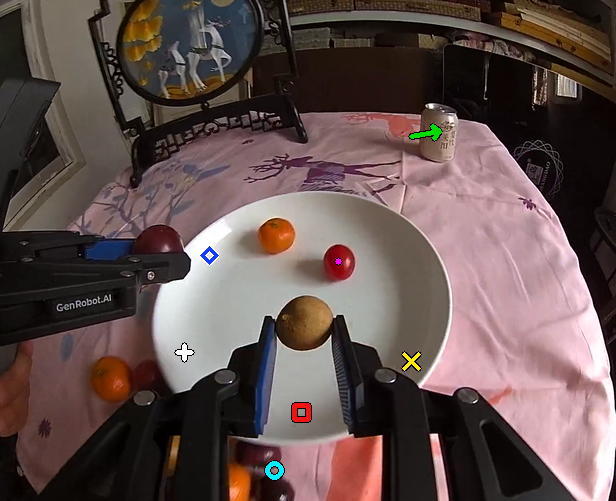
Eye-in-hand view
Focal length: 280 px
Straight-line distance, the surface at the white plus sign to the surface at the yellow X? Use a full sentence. The real-world distance between the surface at the white plus sign and the surface at the yellow X is approximately 17.9cm.
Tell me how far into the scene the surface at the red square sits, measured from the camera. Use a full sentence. The distance from the camera to the surface at the red square is 16.9cm.
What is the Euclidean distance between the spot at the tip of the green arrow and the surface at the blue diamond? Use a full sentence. The surface at the blue diamond lies at a distance from the spot at the tip of the green arrow of about 38.2cm.
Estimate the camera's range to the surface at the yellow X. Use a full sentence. From the lens, the surface at the yellow X is about 17.4cm away.
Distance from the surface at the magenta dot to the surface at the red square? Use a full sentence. The direct distance between the surface at the red square and the surface at the magenta dot works out to 12.9cm.
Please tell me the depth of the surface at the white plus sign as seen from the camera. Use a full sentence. From the lens, the surface at the white plus sign is about 20.3cm away.
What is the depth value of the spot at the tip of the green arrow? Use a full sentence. From where the picture was taken, the spot at the tip of the green arrow is about 37.4cm away.
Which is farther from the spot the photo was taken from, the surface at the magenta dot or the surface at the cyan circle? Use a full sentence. Of the two, the surface at the magenta dot and the surface at the cyan circle, the farther is the surface at the magenta dot.
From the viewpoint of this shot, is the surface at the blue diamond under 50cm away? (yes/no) Yes
